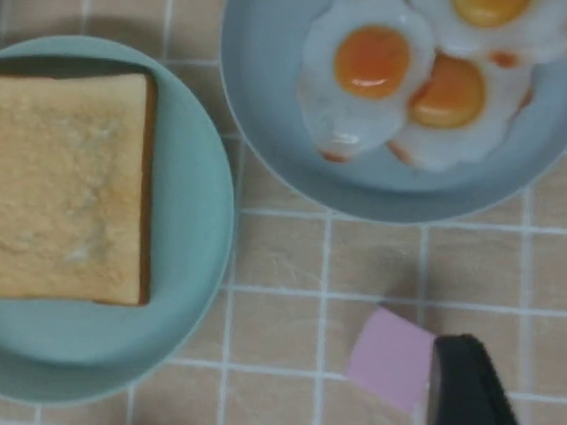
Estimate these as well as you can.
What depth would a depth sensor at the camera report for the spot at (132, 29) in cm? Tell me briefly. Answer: 37.0 centimetres, roughly.
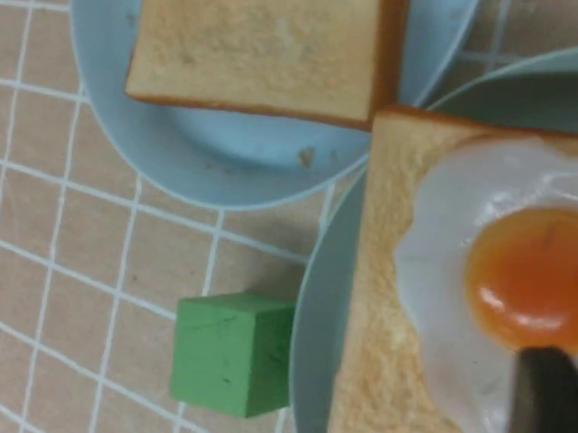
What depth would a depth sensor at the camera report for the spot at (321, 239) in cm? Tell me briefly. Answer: 22.3 centimetres, roughly.
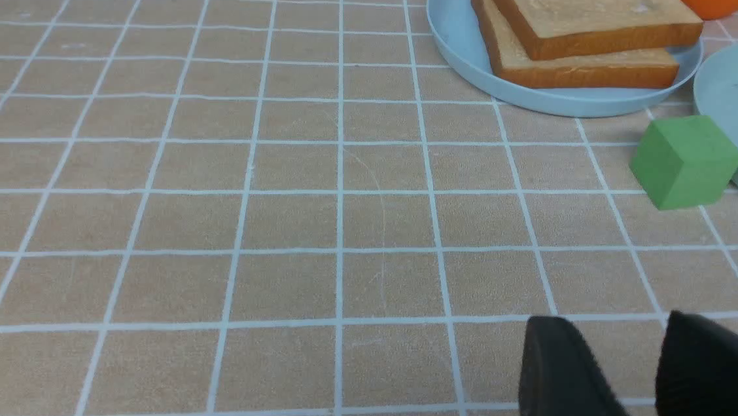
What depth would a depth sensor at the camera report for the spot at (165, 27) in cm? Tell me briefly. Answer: 40.4 centimetres, roughly.
